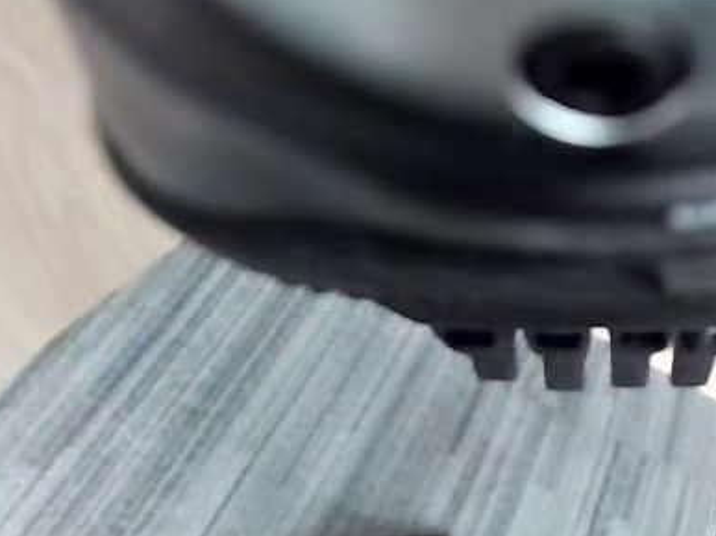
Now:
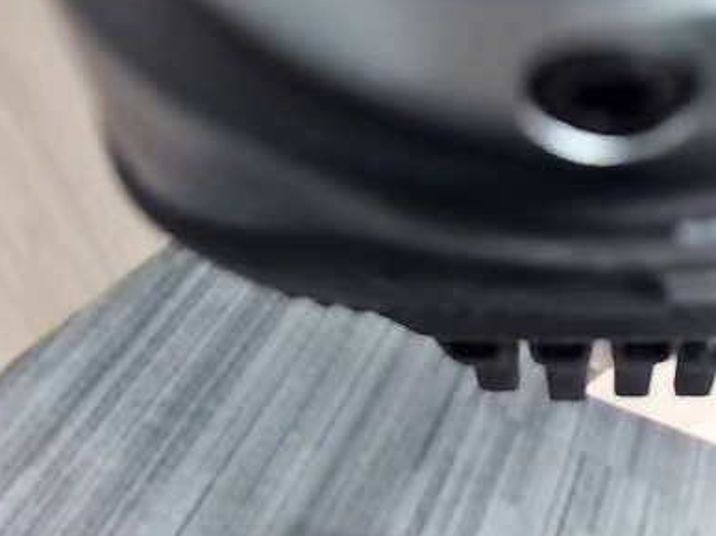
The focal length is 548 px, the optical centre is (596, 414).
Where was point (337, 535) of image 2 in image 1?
[374, 518]
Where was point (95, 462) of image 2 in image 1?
[134, 443]
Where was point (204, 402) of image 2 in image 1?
[241, 383]
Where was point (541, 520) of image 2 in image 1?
[576, 507]
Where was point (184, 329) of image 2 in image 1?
[220, 311]
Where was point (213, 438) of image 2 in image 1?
[251, 420]
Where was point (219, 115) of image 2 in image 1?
on the gripper
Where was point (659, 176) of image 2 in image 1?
moved
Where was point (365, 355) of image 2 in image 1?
[399, 340]
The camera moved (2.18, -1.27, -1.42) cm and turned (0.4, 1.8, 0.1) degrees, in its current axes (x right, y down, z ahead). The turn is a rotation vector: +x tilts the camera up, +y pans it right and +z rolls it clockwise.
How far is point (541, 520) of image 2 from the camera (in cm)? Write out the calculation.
Same point in image 1: (576, 507)
Lens distortion: small
Corrected for the turn = (576, 507) rotated by (-0.4, -1.8, -0.1) degrees = (559, 511)
Parallax in x = 559 - 541 = 18 px
Pixels from centre = 559 - 596 = -37 px
Depth = (focal length * move right - pixels from centre * move ahead) / parallax = (548 * 2.18 - (-37) * (-1.42)) / 18 = (1194.64 - 52.54) / 18 = 1142.1 / 18 = 63.4 cm
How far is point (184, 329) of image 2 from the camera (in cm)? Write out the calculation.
Same point in image 1: (220, 311)
Lens distortion: small
Corrected for the turn = (220, 311) rotated by (-0.4, -1.8, -0.1) degrees = (194, 313)
Parallax in y = 313 - 329 = -16 px
Pixels from centre = 313 - 414 = -101 px
Depth = (focal length * move down - pixels from centre * move ahead) / parallax = (548 * (-1.27) - (-101) * (-1.42)) / (-16) = (-695.96 - 143.42) / (-16) = -839.38 / (-16) = 52.5 cm
